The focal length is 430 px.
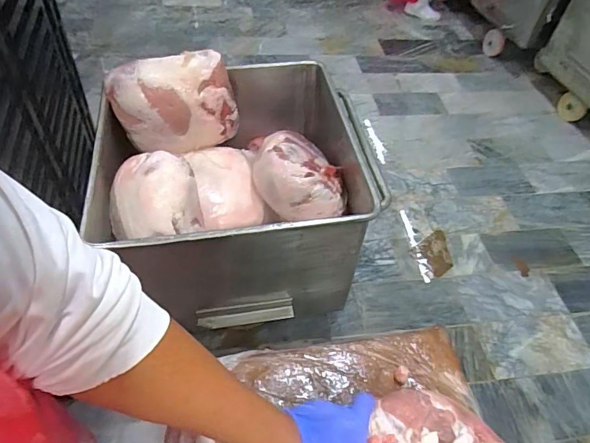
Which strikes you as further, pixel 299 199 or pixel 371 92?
pixel 371 92

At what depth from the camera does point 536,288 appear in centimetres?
160.5

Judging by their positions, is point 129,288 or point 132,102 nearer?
point 129,288

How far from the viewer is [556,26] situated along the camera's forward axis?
203.2cm

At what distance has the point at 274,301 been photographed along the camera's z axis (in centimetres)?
118.5

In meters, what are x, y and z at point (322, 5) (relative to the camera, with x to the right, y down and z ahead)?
(0.165, -1.322, 2.636)

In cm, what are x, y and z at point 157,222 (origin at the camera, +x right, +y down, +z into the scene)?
(-31.8, 0.2, 98.9)

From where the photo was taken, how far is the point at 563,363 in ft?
4.74

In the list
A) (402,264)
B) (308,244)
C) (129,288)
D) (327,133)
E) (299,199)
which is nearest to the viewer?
(129,288)

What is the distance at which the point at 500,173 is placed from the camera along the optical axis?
1.95m

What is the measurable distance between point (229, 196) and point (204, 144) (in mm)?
188

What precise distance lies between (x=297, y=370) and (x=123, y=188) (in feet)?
2.06

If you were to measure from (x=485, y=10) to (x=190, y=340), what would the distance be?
2.60 metres

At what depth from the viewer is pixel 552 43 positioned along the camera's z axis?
2.08m

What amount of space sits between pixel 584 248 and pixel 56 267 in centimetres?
194.5

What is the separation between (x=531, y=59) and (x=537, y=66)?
50 millimetres

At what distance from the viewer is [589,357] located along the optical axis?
1.47 meters

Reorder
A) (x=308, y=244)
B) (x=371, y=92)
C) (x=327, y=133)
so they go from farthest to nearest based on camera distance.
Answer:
(x=371, y=92), (x=327, y=133), (x=308, y=244)

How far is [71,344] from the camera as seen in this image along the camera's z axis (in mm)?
293

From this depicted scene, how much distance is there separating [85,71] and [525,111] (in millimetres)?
2238

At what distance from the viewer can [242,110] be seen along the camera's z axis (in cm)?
143.5

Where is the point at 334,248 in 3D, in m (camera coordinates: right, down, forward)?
(0.093, 0.064, 1.038)

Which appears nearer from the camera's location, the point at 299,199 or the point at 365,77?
the point at 299,199
